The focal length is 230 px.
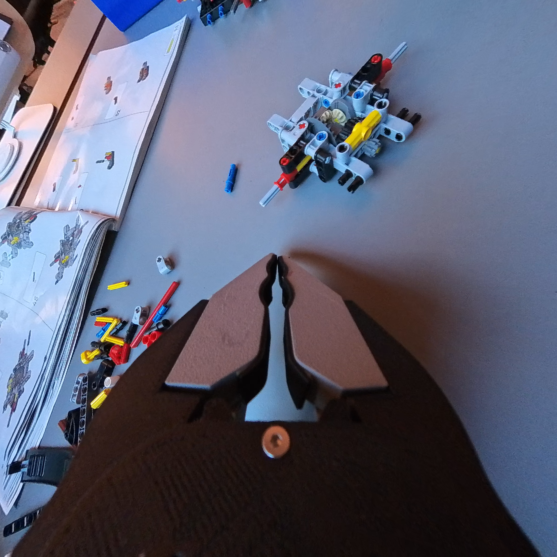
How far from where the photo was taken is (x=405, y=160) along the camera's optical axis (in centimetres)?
14.3

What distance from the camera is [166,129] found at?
250 millimetres

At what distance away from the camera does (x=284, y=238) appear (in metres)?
0.162

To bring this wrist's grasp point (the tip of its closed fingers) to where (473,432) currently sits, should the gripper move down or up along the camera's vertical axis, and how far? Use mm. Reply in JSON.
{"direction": "down", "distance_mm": 83}

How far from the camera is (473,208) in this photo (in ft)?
0.403

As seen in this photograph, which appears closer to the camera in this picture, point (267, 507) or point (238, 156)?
point (267, 507)

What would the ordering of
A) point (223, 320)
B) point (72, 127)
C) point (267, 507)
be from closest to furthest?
1. point (267, 507)
2. point (223, 320)
3. point (72, 127)

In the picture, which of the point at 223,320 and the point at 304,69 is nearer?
the point at 223,320

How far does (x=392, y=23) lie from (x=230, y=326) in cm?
24.1

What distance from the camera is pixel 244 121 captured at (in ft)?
0.677

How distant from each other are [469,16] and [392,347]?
0.218 metres

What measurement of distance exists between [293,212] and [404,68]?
121 millimetres

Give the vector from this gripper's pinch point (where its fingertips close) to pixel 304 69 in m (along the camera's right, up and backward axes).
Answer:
(0.022, 0.157, -0.040)

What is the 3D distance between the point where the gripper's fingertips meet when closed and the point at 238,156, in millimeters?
106

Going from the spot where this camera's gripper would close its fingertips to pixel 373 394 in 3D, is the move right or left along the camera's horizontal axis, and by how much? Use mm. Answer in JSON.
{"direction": "right", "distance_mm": 26}

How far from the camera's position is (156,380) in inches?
2.59

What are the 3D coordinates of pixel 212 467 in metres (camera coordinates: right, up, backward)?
(-0.013, -0.037, -0.046)

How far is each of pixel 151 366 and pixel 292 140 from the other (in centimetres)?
14.4

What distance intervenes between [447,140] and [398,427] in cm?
15.7

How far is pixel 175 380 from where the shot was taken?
66 millimetres

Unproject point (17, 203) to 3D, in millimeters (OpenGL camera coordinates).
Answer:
(-396, 114, -354)

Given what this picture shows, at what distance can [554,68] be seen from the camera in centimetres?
12.3

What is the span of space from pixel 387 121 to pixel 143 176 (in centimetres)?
23.2

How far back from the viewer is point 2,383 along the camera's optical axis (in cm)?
24.5

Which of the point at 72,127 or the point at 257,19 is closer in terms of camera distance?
the point at 257,19

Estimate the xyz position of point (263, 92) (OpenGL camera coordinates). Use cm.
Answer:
(-1.3, 16.3, -20.5)

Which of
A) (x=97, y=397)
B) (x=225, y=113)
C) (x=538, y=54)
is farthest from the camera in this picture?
(x=225, y=113)
